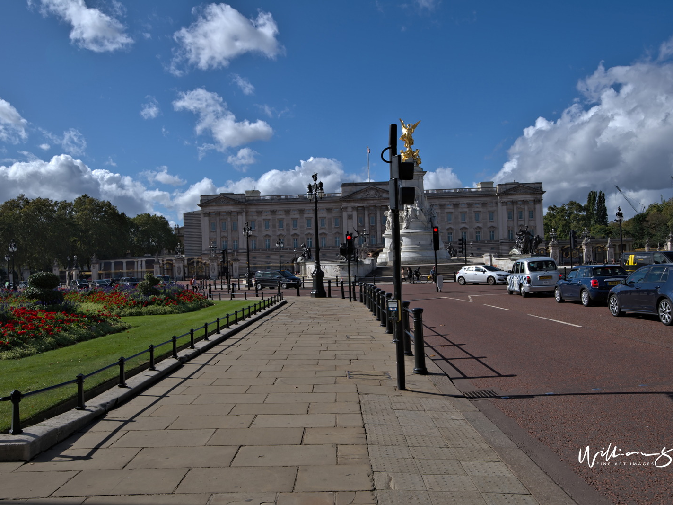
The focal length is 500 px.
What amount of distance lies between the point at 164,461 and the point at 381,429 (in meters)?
2.10

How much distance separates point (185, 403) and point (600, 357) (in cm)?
681

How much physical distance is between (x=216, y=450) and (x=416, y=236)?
168 ft

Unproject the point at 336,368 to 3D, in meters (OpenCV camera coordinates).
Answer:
(0.01, 1.91, 8.21)

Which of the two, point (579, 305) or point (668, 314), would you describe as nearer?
point (668, 314)

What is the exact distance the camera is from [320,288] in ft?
89.1

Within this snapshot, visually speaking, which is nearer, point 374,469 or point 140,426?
point 374,469

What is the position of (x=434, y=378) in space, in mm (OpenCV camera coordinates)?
(1481, 1893, 7482)

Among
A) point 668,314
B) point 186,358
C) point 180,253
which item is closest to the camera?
point 186,358

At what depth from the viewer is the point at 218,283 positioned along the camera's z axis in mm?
62691

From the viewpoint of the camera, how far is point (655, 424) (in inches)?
198

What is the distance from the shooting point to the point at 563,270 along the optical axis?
159 feet

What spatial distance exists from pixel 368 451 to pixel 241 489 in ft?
4.08

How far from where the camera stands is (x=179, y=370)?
8462 mm

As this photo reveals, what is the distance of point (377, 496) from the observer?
3641mm

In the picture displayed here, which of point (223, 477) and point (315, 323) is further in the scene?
point (315, 323)

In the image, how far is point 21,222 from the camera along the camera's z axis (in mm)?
75614

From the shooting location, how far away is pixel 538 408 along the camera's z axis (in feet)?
19.1

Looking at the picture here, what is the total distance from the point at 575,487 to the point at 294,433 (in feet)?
8.44

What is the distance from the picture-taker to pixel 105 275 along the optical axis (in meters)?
78.4

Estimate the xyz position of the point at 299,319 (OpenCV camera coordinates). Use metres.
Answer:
(-1.21, 2.17, 16.26)

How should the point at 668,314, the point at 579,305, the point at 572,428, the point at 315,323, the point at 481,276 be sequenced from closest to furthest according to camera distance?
the point at 572,428, the point at 668,314, the point at 315,323, the point at 579,305, the point at 481,276

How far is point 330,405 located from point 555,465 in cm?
264
